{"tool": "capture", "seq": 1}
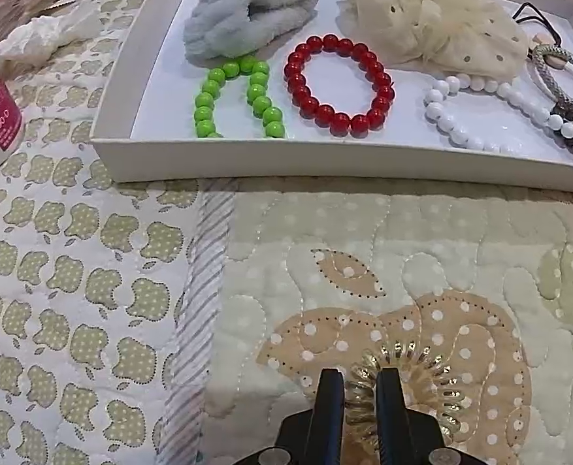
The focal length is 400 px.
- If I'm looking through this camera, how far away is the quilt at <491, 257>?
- Approx. 16.7 cm.
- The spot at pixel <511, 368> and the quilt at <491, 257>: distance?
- Approx. 5.2 cm.
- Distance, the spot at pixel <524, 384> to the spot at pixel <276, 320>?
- Approx. 11.0 cm.
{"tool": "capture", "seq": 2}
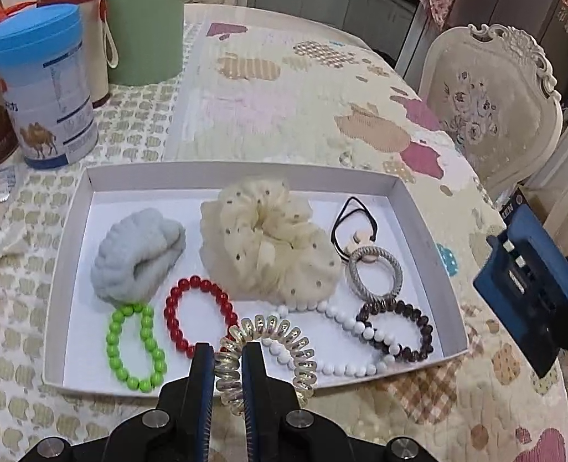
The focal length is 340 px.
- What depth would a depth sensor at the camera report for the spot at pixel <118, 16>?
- Approx. 35.7 cm.
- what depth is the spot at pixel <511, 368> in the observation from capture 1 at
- Approx. 14.4 cm.
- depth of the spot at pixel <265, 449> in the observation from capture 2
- Approx. 6.8 cm.
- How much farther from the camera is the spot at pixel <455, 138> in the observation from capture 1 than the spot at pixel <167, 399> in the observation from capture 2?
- 10.6 cm.
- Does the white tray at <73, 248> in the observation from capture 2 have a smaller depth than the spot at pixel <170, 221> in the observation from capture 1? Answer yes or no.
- No.
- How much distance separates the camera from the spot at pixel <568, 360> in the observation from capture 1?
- Approx. 14.4 cm.
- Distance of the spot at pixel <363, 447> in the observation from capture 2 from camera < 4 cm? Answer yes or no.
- No.
